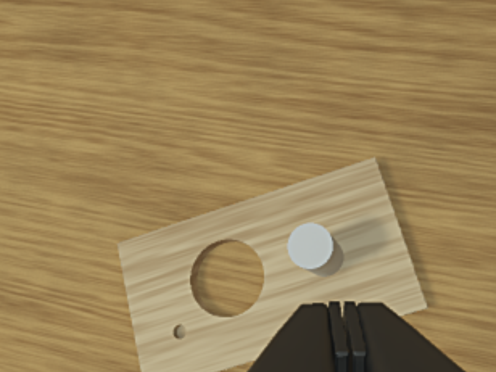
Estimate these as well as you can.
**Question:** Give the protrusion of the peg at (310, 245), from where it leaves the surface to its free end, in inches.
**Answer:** 1.7 inches

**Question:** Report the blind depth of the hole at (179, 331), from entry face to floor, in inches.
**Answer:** 0.2 inches

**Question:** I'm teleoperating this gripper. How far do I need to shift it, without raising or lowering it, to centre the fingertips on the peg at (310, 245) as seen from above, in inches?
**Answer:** 1.6 inches

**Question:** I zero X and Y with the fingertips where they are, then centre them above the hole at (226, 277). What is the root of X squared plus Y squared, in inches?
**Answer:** 3.1 inches

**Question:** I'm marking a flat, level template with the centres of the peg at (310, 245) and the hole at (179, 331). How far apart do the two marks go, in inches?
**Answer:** 3.3 inches

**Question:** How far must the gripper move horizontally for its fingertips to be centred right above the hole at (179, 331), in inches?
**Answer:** 3.9 inches

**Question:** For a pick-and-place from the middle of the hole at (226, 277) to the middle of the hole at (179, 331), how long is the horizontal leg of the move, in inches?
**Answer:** 1.4 inches

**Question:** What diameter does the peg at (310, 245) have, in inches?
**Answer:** 0.8 inches

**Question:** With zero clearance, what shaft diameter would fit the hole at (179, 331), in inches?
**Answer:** 0.3 inches

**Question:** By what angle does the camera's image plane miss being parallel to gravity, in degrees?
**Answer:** 69 degrees

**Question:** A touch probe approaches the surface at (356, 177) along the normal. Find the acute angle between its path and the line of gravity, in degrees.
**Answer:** 0 degrees

